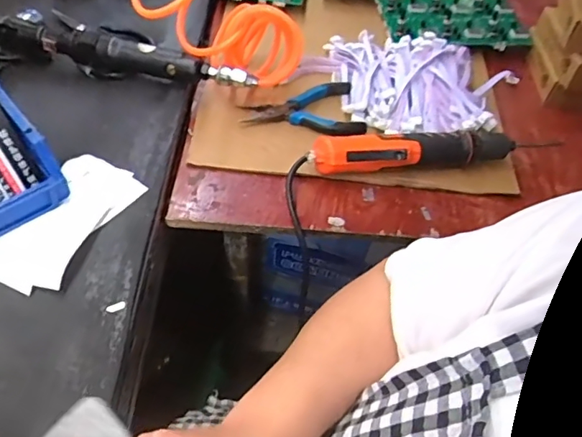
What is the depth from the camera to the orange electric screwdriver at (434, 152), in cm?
59.8
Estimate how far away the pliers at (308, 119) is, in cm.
63.9
